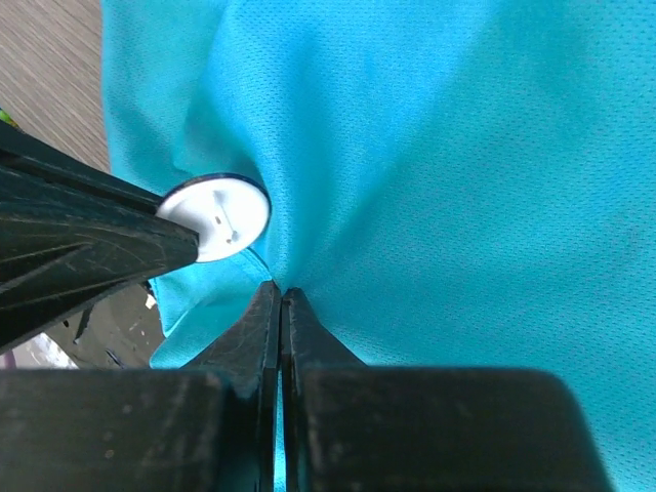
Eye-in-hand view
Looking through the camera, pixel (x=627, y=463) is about 132 mm away.
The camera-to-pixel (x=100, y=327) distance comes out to 256 mm.
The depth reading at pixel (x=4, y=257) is 116 mm.
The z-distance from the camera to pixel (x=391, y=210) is 149 mm.
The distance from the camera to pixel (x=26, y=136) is 118 mm.
